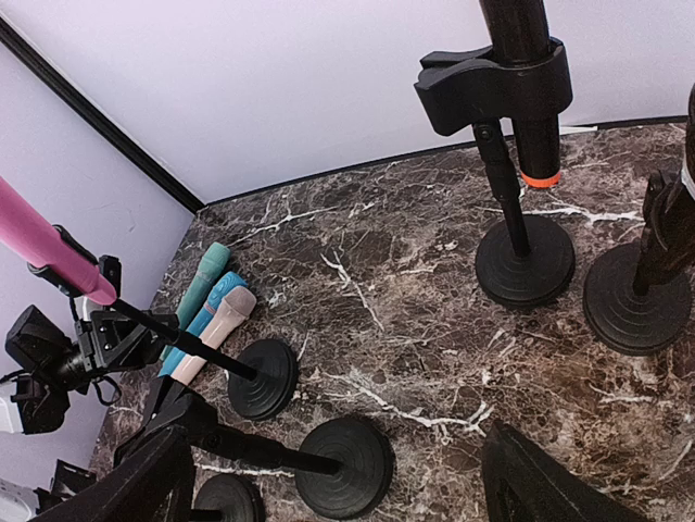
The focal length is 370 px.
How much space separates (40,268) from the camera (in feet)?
0.70

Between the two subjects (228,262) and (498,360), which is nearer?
(498,360)

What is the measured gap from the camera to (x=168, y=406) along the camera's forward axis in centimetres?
19.5

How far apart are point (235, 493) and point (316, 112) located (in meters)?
0.55

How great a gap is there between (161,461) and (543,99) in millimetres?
244

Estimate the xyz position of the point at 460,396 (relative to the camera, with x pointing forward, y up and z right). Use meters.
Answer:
(0.324, -0.127, 0.117)

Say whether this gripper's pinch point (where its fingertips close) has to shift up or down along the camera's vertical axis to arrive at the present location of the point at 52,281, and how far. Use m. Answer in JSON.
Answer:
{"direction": "up", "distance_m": 0.037}

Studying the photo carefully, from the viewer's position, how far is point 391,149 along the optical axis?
0.59 meters

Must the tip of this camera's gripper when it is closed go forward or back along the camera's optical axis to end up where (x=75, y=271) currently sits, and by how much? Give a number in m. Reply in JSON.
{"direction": "forward", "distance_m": 0.143}

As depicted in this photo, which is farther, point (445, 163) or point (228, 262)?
point (228, 262)

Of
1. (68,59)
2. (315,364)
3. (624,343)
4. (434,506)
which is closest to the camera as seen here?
(624,343)

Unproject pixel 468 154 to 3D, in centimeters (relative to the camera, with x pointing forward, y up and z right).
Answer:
(48.9, 15.0, 18.5)

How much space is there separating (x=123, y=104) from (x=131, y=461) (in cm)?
80.5

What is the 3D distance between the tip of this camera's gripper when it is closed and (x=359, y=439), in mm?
277

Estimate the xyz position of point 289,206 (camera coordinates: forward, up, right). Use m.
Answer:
(0.656, 0.099, -0.086)

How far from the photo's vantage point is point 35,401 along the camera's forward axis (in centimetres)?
33.3

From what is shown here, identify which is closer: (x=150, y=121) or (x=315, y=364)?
(x=315, y=364)

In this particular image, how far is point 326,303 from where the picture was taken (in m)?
0.48

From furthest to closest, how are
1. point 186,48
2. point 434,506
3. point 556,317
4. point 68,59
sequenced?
1. point 68,59
2. point 186,48
3. point 556,317
4. point 434,506

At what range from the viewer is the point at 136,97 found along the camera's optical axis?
624 mm

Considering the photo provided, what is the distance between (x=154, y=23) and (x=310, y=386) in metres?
0.59

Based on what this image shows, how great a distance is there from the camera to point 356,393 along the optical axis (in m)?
0.39

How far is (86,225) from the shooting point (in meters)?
0.69

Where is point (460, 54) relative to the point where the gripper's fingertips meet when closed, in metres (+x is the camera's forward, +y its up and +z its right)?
(0.113, 0.185, 0.079)

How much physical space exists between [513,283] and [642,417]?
182 mm

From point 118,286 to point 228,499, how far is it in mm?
298

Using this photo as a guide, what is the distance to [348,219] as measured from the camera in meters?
0.55
